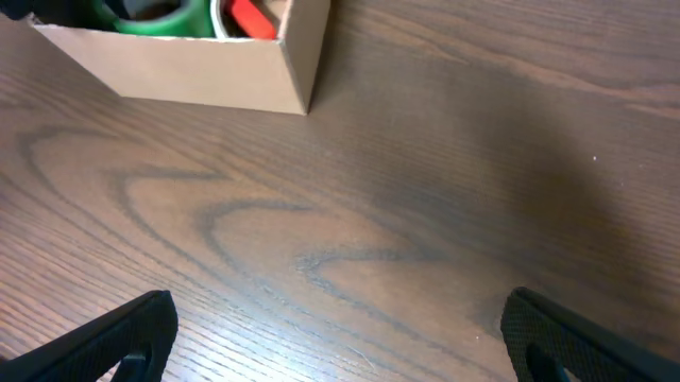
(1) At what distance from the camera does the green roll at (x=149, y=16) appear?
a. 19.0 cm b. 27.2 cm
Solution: b.
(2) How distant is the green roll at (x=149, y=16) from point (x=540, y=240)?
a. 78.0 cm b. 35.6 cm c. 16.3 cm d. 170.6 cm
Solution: b.
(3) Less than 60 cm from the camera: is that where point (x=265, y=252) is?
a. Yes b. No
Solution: a.
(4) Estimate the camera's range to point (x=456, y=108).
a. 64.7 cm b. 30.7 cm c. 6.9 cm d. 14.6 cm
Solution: b.
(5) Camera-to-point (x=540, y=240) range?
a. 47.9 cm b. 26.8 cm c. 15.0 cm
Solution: b.
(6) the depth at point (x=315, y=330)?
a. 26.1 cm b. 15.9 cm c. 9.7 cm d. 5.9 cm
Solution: a.
